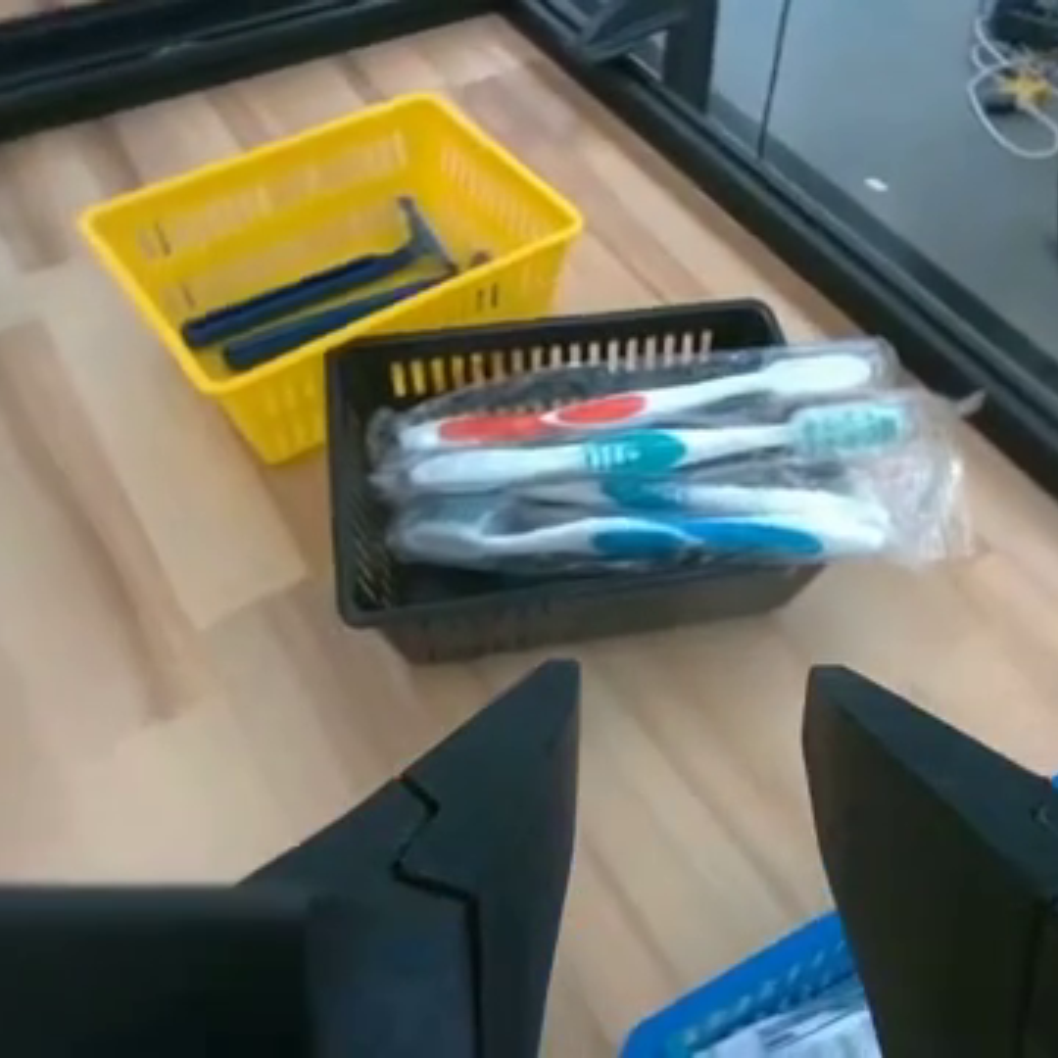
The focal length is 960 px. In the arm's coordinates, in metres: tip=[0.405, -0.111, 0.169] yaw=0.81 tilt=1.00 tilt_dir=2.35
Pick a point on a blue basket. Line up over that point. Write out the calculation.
Blue basket: at (794, 971)
Going straight down, the gripper lands at: (626, 1011)
Error right in the picture ~ 0.036 m
Error up in the picture ~ 0.001 m
Picture right, in the arm's axes = (cos(yaw), sin(yaw)) = (cos(0.81), sin(0.81)) = (0.689, 0.724)
Picture up, in the arm's axes = (-sin(yaw), cos(yaw)) = (-0.724, 0.689)
Move = error right * picture right + error up * picture up = 0.036 * (0.689, 0.724) + 0.001 * (-0.724, 0.689) = (0.024, 0.027) m
New position = tip + move = (0.405, -0.111) + (0.024, 0.027) = (0.429, -0.084) m
Length of the move = sqrt(0.024**2 + 0.027**2) = 0.036 m
Lined up before moving (within 0.02 m)? 0.036 >= 0.02, so no
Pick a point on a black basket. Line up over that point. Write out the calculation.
Black basket: at (448, 615)
Going straight down, the gripper lands at: (626, 1011)
Error right in the picture ~ -0.054 m
Error up in the picture ~ 0.093 m
Picture right, in the arm's axes = (cos(yaw), sin(yaw)) = (cos(0.81), sin(0.81)) = (0.689, 0.724)
Picture up, in the arm's axes = (-sin(yaw), cos(yaw)) = (-0.724, 0.689)
Move = error right * picture right + error up * picture up = -0.054 * (0.689, 0.724) + 0.093 * (-0.724, 0.689) = (-0.105, 0.025) m
New position = tip + move = (0.405, -0.111) + (-0.105, 0.025) = (0.300, -0.086) m
Length of the move = sqrt((-0.105)**2 + 0.025**2) = 0.108 m
Lined up before moving (within 0.02 m)? 0.108 >= 0.02, so no
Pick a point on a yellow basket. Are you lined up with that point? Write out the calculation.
Yellow basket: at (213, 236)
Going straight down, the gripper lands at: (626, 1011)
Error right in the picture ~ -0.167 m
Error up in the picture ~ 0.270 m
Picture right, in the arm's axes = (cos(yaw), sin(yaw)) = (cos(0.81), sin(0.81)) = (0.689, 0.724)
Picture up, in the arm's axes = (-sin(yaw), cos(yaw)) = (-0.724, 0.689)
Move = error right * picture right + error up * picture up = -0.167 * (0.689, 0.724) + 0.270 * (-0.724, 0.689) = (-0.311, 0.065) m
New position = tip + move = (0.405, -0.111) + (-0.311, 0.065) = (0.094, -0.046) m
Length of the move = sqrt((-0.311)**2 + 0.065**2) = 0.318 m
Lined up (within 0.02 m)? 0.318 >= 0.02, so no
